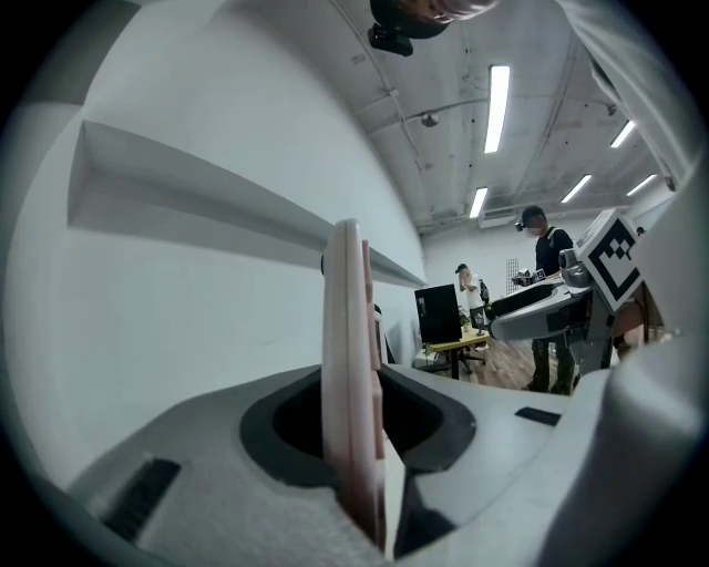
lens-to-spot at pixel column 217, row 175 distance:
29.8 centimeters
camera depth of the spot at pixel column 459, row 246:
430.7 centimeters
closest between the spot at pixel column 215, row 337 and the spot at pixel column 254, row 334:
the spot at pixel column 215, row 337
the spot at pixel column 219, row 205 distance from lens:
40.2 centimeters
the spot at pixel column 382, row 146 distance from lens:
186.9 centimeters
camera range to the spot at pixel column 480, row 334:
127.9 centimeters
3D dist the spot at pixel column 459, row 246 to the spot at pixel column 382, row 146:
367.1 centimeters
